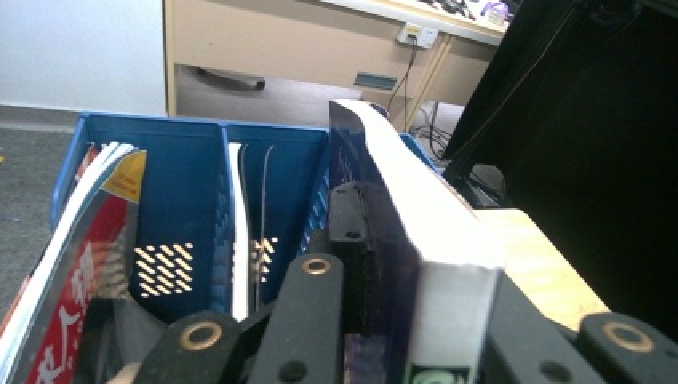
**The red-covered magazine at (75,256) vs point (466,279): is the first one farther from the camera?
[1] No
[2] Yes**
2

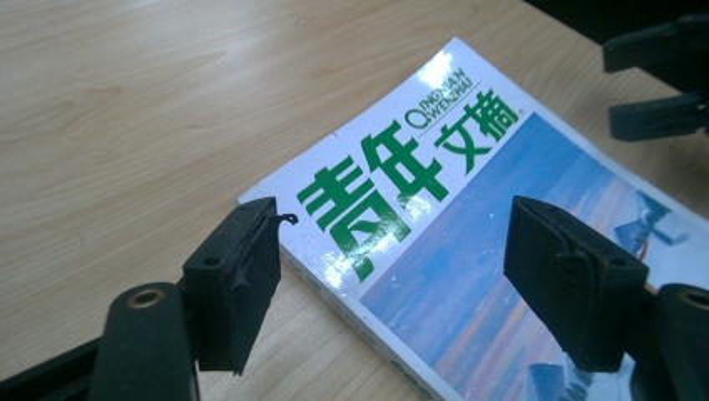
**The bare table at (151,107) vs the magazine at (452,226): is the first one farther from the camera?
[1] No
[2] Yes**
2

